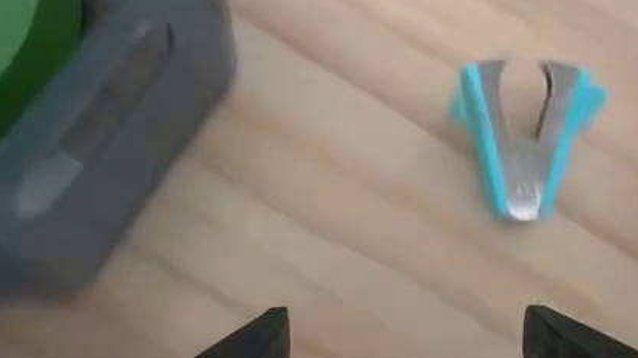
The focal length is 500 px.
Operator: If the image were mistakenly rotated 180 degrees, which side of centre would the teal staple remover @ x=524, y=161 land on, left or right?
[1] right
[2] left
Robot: [2] left
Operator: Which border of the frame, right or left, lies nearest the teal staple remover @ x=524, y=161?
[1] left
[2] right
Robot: [2] right
